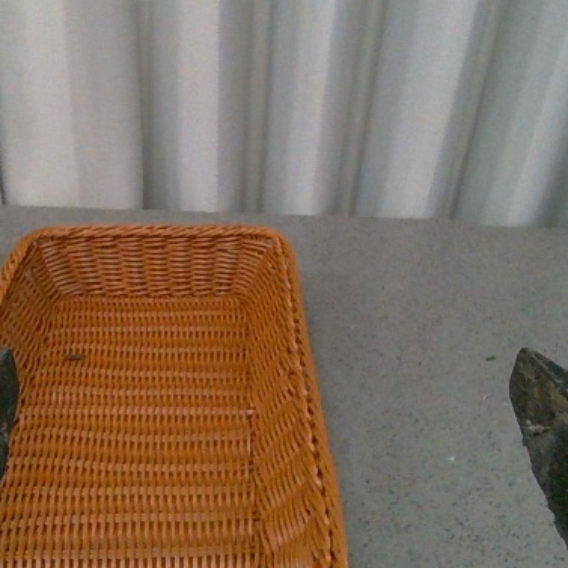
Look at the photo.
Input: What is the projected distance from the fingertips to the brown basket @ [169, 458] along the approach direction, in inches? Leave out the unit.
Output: 7.7
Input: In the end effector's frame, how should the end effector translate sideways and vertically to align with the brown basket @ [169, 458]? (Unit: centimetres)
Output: 3.1 left, 26.6 down
